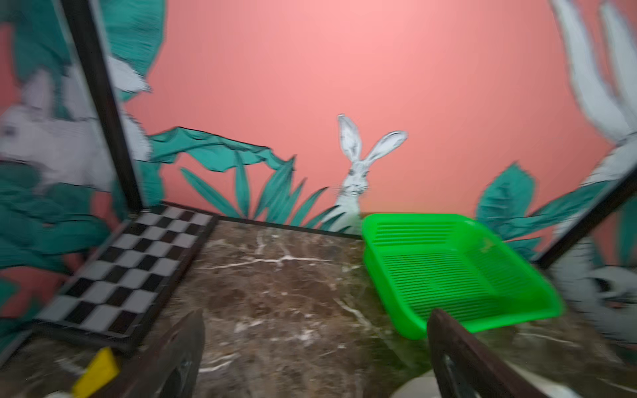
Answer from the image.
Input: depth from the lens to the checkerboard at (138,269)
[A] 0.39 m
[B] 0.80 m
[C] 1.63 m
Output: A
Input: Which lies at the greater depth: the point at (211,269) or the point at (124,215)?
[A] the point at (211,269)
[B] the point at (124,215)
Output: B
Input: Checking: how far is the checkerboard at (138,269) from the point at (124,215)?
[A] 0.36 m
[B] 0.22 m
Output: B
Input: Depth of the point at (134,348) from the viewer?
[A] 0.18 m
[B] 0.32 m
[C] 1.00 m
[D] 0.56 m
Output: B
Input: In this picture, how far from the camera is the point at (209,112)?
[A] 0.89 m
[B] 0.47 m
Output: B
